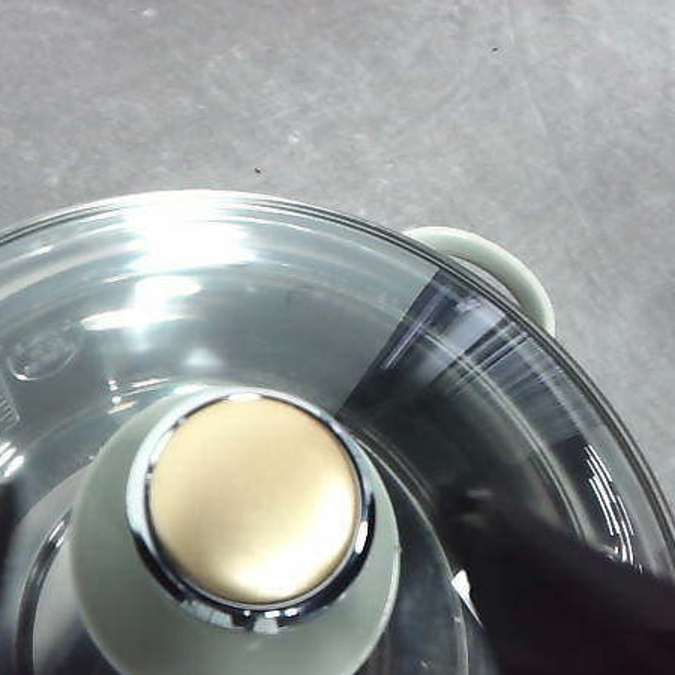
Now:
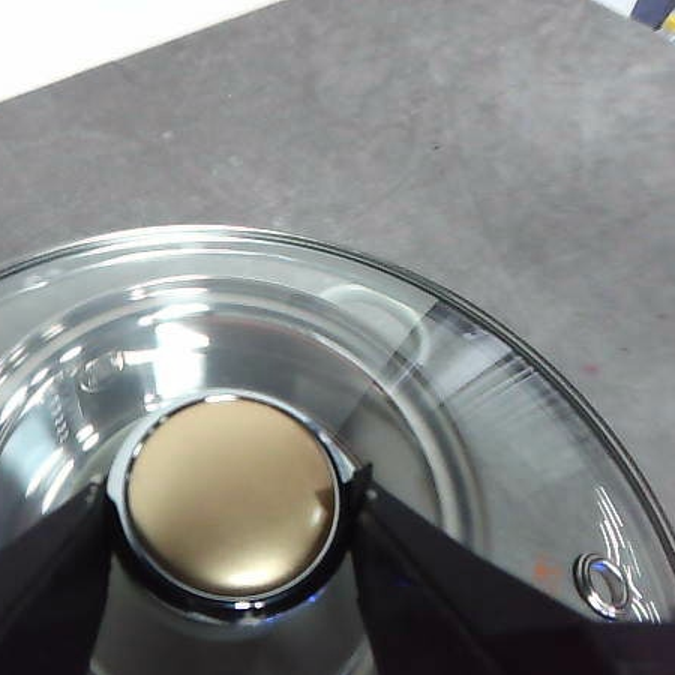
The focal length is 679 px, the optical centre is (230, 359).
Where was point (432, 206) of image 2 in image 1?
[492, 124]
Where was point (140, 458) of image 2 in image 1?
moved
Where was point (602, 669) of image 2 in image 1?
on the gripper
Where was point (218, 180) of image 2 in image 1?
[215, 77]
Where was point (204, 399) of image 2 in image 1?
moved
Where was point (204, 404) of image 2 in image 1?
moved
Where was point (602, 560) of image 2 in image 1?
out of view
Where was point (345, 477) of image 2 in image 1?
moved
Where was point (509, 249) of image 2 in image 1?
[590, 186]
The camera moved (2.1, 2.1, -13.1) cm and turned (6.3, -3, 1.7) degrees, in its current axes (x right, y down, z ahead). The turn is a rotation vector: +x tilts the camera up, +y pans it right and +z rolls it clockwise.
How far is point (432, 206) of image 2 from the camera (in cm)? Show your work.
Same point in image 1: (492, 124)
Lens distortion: small
With the camera's turn undone = (492, 124) rotated by (-6.3, 3, -1.7) degrees = (519, 193)
Shift in x = 519 - 432 = 87 px
Pixels from centre = 519 - 230 = 289 px
Depth = (focal length * move right - pixels from centre * move ahead) / shift = (679 * 2.1 - 289 * (-13.1)) / 87 = (1425.9 - (-3785.9)) / 87 = 5211.8 / 87 = 59.9 cm
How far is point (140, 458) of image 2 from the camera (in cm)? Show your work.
Same point in image 1: it moved, so can't triangulate
Depth ~ 12.2 cm
